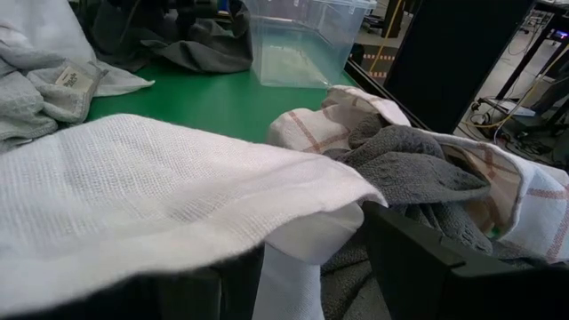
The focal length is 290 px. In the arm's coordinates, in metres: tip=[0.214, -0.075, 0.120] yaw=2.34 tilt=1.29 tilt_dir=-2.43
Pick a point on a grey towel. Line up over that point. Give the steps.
Grey towel: pixel (42, 101)
Going straight down, the gripper lands: below the picture
Gap right in the picture ≈ -0.259 m
Gap up in the picture ≈ 0.207 m
Picture right, in the arm's axes = (cos(yaw), sin(yaw)) = (cos(2.34), sin(2.34)) = (-0.696, 0.718)
Picture up, in the arm's axes = (-sin(yaw), cos(yaw)) = (-0.718, -0.696)
Move = gap right × picture right + gap up × picture up = -0.259 × (-0.696, 0.718) + 0.207 × (-0.718, -0.696) = (0.032, -0.330) m
Target = tip + move = (0.214, -0.075) + (0.032, -0.330) = (0.246, -0.405) m
Length of the move = √(0.032² + (-0.330)²) = 0.332 m
Lined up before moving (within 0.02 m)? 0.332 ≥ 0.02, so no
